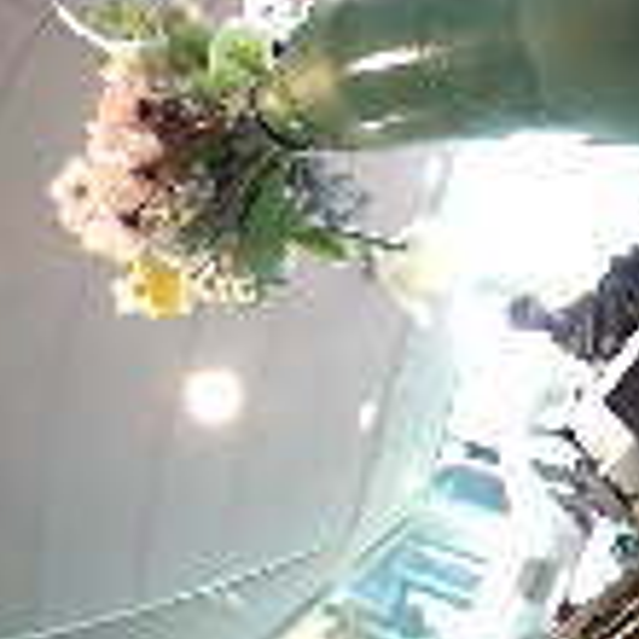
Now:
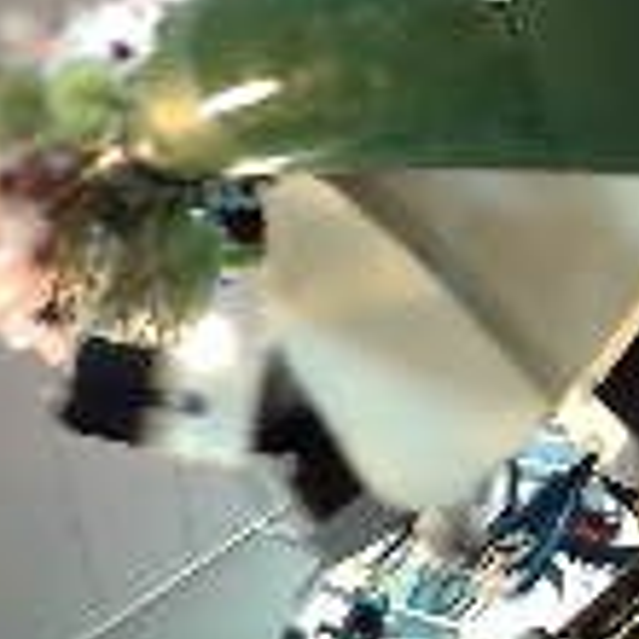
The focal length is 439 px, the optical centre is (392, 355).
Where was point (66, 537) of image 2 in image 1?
[26, 538]
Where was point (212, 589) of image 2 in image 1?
[145, 637]
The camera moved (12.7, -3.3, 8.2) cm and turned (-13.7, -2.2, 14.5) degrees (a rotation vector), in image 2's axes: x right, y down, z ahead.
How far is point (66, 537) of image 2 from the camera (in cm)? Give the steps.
In image 1: (26, 538)
Lens distortion: too large to triangulate
Depth by eye: about 136.5 cm
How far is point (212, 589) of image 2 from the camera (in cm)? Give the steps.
In image 1: (145, 637)
Lens distortion: too large to triangulate
Depth by eye: about 206.4 cm
